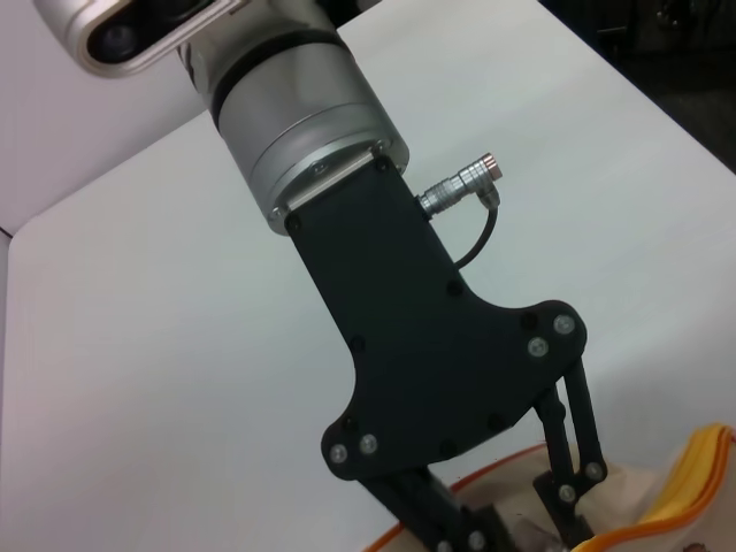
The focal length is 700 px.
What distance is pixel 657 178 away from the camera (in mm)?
486

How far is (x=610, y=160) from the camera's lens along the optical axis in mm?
511

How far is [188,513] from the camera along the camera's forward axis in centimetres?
49.5

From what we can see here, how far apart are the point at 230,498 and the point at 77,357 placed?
0.236 meters

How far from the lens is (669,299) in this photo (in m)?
0.435

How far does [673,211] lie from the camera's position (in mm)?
467

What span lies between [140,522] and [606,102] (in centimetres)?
46.6

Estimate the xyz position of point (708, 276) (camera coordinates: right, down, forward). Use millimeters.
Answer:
(214, -2, 433)

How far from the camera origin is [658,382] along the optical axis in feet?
1.347

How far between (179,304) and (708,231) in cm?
42.0

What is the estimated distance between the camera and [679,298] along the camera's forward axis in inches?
17.05

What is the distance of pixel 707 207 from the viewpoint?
45.8 centimetres

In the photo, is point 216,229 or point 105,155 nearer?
point 216,229

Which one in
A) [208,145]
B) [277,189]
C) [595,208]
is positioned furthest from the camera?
[208,145]

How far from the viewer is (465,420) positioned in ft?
0.652

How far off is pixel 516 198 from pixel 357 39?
11.95 inches

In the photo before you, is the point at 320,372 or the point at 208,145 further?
the point at 208,145

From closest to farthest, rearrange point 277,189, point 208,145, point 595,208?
1. point 277,189
2. point 595,208
3. point 208,145

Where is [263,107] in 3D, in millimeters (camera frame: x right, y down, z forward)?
(-30, -54, 222)

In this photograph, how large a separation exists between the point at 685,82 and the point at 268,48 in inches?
64.38

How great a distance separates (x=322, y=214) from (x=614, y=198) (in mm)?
337

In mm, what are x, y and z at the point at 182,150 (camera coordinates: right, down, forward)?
(-190, -139, 752)

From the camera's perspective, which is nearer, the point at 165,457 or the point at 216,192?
the point at 165,457
